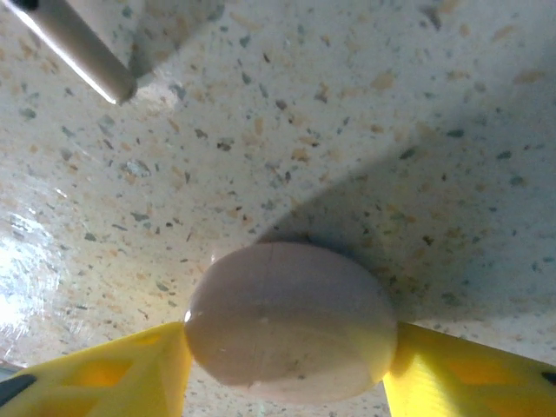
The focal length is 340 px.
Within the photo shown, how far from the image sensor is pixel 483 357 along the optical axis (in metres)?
0.069

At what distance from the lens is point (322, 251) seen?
0.072 metres

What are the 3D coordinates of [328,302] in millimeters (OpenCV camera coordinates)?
(9, 17, 64)

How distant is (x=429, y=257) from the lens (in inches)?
3.00

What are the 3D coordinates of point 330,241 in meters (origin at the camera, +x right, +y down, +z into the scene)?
(0.012, 0.007, 0.077)

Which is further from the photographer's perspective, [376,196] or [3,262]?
[3,262]

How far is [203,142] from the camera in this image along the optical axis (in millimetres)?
65

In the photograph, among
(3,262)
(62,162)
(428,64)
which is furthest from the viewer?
(3,262)

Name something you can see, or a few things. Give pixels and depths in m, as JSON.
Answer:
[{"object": "pink case", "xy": [290, 321], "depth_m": 0.064}]

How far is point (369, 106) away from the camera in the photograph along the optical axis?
0.057 meters

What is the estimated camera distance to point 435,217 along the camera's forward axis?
6.9cm

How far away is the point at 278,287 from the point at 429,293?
0.042 m

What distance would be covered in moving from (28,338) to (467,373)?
0.145 meters

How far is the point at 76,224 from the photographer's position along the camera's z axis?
84 mm

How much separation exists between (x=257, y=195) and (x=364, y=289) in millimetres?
29

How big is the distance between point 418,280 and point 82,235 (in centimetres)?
8.4

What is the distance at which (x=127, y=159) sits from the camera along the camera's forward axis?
7.0 centimetres

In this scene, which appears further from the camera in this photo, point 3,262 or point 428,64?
point 3,262
